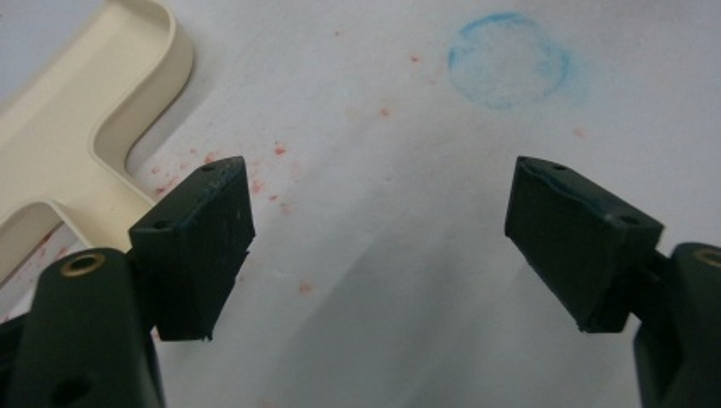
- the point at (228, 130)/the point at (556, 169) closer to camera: the point at (556, 169)
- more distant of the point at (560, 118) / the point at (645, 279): the point at (560, 118)
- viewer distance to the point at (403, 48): 162 mm
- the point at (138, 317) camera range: 61 mm
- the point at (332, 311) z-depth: 123 mm
